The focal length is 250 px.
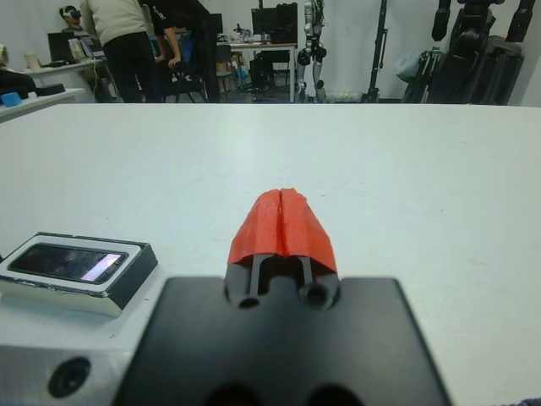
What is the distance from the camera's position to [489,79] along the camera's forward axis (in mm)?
1486

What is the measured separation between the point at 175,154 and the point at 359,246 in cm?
33.4

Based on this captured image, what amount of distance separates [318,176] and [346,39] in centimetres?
211.1

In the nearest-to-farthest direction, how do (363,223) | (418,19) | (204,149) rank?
(363,223), (204,149), (418,19)

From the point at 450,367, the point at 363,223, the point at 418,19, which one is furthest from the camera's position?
the point at 418,19

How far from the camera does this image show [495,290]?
164 millimetres

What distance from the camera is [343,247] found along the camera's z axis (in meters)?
0.205

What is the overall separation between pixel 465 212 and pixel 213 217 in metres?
0.245

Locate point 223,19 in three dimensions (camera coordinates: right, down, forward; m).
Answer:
(-0.517, -1.876, 2.348)

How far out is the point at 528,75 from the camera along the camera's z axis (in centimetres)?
139.3

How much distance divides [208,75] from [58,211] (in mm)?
1983

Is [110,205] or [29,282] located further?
[110,205]

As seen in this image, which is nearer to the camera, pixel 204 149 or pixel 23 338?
pixel 23 338

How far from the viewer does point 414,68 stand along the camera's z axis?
5.635 ft

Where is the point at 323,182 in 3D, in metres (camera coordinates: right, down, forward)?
(0.054, -0.045, 0.306)

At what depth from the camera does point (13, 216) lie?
0.875ft

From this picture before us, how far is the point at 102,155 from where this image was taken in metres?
0.421

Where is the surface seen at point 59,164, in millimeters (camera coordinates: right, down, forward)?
(-344, -86, 391)

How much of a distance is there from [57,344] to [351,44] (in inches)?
93.26

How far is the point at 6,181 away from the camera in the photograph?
0.345 metres

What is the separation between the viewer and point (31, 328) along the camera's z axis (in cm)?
15.5

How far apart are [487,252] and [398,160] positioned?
0.635ft

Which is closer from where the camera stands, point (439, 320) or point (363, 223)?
point (439, 320)
